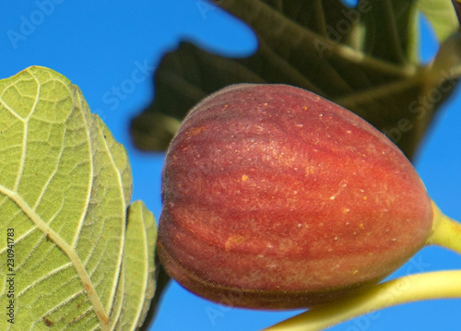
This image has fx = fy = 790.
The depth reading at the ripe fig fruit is 14.2 cm.
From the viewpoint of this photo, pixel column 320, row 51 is 19.4 cm away.
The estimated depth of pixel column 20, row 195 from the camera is 14.6 cm.
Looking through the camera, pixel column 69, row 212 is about 15.2 cm away.
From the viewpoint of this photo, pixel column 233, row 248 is 14.5 cm away.
